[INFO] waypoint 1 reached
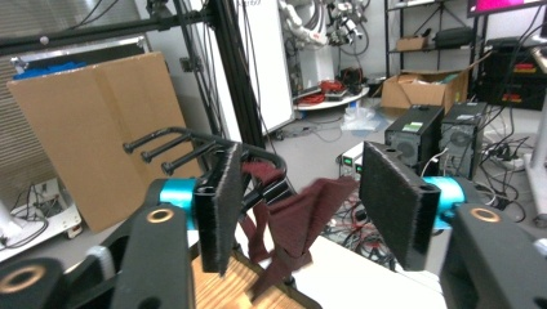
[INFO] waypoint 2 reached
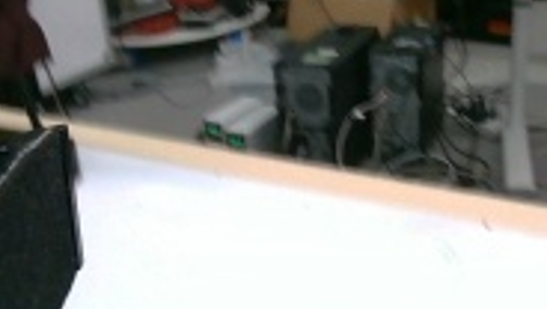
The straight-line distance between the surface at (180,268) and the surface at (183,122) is 204cm.
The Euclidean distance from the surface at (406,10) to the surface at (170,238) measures 237cm.
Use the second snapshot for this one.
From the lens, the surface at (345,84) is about 174cm away.
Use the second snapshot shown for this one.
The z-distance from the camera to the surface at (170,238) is 42cm.
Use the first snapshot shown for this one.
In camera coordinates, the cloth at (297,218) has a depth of 15cm.
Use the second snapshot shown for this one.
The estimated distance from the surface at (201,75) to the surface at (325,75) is 134cm.
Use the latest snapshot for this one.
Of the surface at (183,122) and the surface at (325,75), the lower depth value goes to the surface at (325,75).
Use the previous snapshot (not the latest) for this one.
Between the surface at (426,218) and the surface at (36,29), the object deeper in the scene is the surface at (36,29).
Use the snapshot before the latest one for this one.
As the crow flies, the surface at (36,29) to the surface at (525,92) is 373cm.
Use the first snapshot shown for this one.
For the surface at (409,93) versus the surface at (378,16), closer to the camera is the surface at (409,93).
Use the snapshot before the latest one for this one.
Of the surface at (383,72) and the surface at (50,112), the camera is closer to the surface at (50,112).
